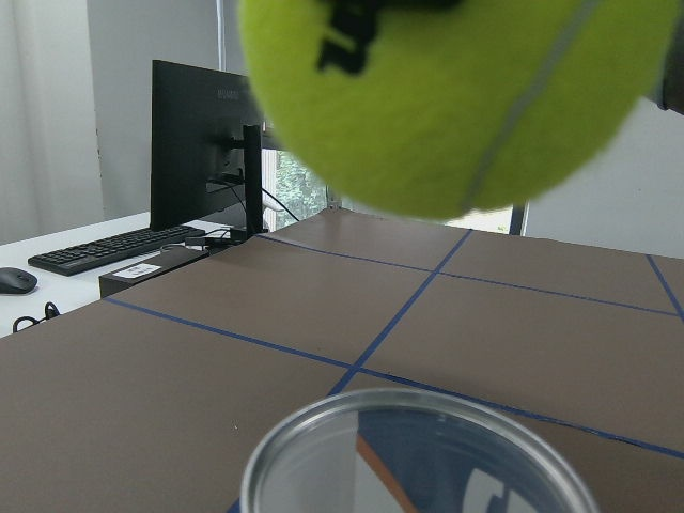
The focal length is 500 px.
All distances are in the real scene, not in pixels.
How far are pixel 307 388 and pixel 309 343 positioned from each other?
4.04 inches

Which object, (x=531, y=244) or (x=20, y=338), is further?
(x=531, y=244)

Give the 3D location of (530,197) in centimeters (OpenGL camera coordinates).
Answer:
(5.8, 1.9, -15.3)

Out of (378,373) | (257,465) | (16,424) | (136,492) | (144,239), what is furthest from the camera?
(144,239)

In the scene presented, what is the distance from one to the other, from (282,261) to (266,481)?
1.840 ft

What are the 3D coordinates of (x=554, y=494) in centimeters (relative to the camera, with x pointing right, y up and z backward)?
(17.0, -19.0, -39.8)

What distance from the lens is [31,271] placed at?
1069 millimetres

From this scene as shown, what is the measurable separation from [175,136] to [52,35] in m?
1.51

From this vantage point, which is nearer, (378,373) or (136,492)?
(136,492)

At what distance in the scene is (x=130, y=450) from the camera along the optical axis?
42.0 centimetres

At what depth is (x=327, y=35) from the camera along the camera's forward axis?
13.6cm

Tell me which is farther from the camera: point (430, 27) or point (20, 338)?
point (20, 338)

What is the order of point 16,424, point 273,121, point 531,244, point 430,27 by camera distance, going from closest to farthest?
point 430,27 → point 273,121 → point 16,424 → point 531,244

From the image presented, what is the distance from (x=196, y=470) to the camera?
0.40 meters

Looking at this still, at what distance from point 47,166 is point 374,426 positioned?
225.3 cm

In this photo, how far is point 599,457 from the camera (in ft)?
1.47

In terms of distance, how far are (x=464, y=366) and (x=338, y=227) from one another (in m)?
0.66

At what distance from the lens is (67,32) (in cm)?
198.2

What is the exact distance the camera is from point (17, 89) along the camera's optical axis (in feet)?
6.87

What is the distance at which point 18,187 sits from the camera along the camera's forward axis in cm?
218.3

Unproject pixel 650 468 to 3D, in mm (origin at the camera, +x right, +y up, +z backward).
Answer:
(273, -186, -437)

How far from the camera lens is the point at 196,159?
103.8 cm

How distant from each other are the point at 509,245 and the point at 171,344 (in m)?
0.80
